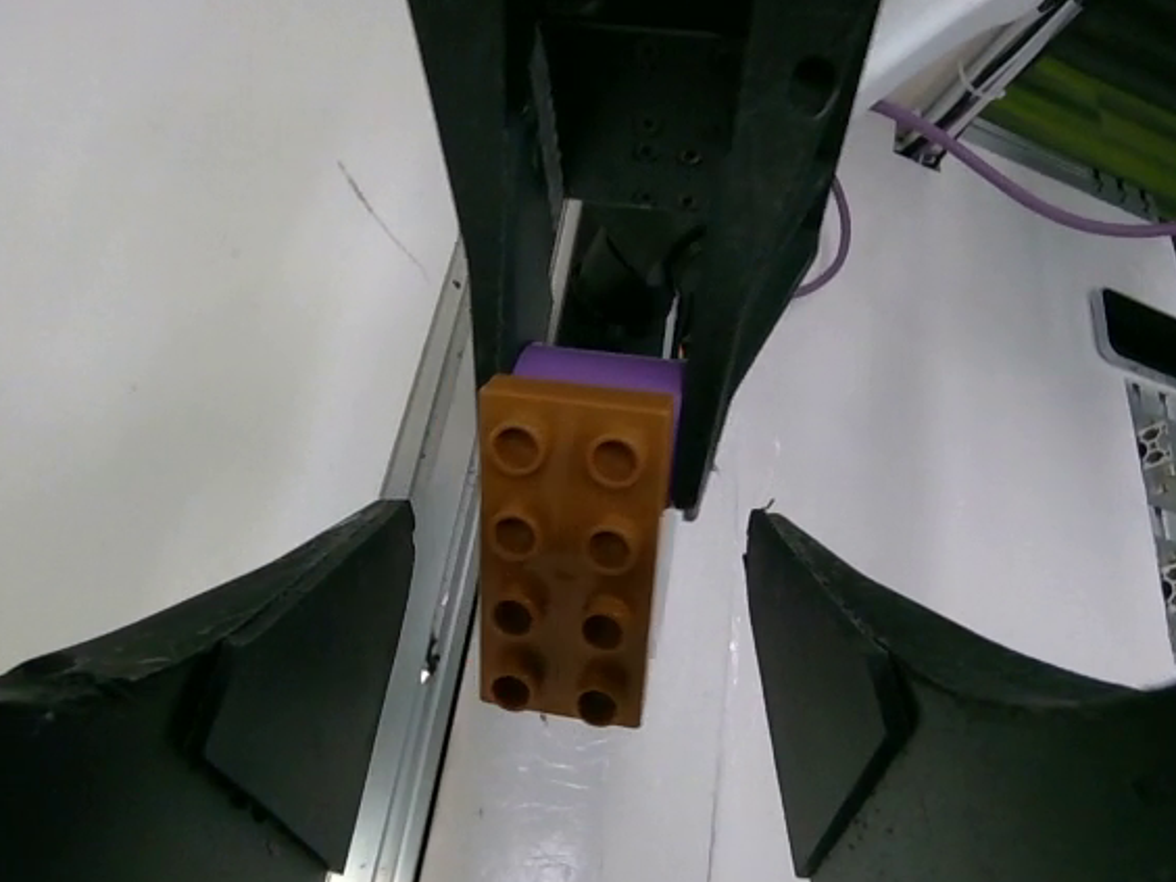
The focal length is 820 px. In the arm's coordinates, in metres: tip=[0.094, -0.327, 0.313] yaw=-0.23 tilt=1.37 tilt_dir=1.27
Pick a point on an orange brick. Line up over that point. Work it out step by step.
Orange brick: pixel (576, 457)
Where the gripper would land: (573, 524)
Error right in the picture ≈ -0.005 m
Error up in the picture ≈ 0.005 m
Picture right, in the arm's axes = (cos(yaw), sin(yaw)) = (cos(-0.23), sin(-0.23)) = (0.974, -0.228)
Picture up, in the arm's axes = (-sin(yaw), cos(yaw)) = (0.228, 0.974)
Move = error right × picture right + error up × picture up = -0.005 × (0.974, -0.228) + 0.005 × (0.228, 0.974) = (-0.004, 0.006) m
Target = tip + move = (0.094, -0.327) + (-0.004, 0.006) = (0.090, -0.321) m
Length of the move = √((-0.004)² + 0.006²) = 0.007 m
Lined up before moving (within 0.02 m)? 0.007 < 0.02, so yes
